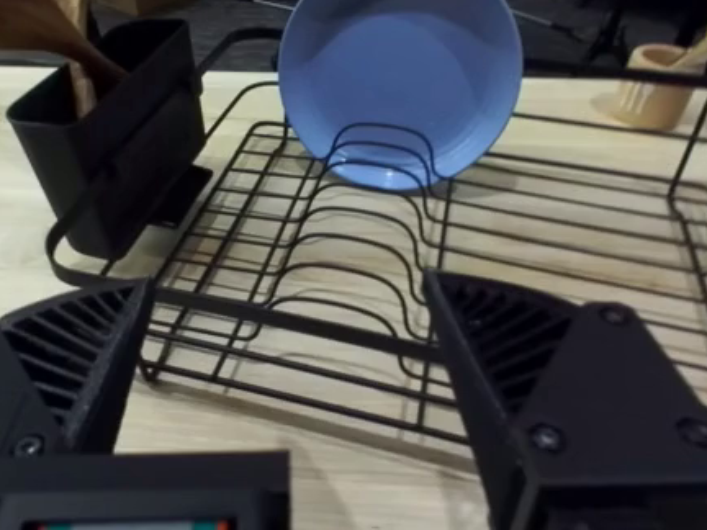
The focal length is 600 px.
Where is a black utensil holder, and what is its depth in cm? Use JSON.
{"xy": [115, 154], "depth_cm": 34.7}
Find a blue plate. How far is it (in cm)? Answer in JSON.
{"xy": [401, 62], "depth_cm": 45.3}
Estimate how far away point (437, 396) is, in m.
0.327
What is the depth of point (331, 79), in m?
0.470
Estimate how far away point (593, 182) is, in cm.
49.1
